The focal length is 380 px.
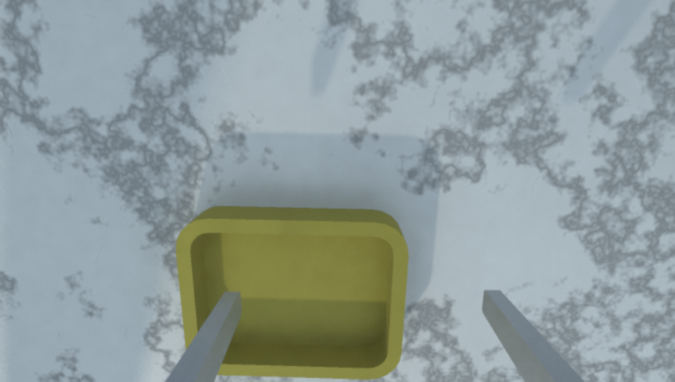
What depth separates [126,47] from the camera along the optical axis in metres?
0.186

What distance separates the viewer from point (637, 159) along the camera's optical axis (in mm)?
196

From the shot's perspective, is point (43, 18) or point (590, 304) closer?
point (43, 18)

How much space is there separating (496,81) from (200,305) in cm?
19.3

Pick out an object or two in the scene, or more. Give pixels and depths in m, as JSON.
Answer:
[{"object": "tray", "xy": [298, 289], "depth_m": 0.216}]

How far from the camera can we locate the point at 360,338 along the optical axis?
223 millimetres

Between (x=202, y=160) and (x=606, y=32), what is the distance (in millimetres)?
209

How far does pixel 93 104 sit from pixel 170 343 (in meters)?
0.143

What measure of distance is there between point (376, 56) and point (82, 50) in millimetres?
145

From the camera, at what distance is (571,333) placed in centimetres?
22.3

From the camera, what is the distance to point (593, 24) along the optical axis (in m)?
0.180

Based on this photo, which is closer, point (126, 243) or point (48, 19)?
point (48, 19)

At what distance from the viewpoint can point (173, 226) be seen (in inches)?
8.28

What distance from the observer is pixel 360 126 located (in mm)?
194

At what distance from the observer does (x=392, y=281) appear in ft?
0.638

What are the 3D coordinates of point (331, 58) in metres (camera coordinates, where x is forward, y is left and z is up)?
(0.186, 0.003, 0.065)

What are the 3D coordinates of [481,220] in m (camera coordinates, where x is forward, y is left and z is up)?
(0.206, -0.078, -0.016)
